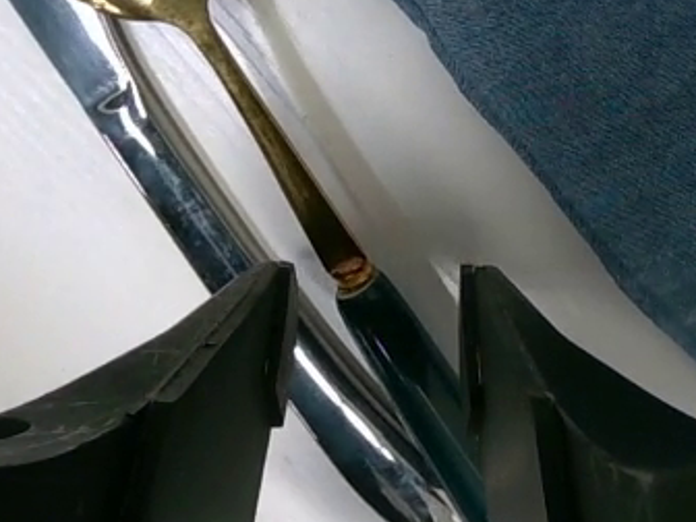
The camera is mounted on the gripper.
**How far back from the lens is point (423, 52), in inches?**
~5.3 in

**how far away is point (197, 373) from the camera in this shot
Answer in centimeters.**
~9.7 cm

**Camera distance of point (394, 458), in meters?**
~0.173 m

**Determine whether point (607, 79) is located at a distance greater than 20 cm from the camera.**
no

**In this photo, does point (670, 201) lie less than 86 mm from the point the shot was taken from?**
no

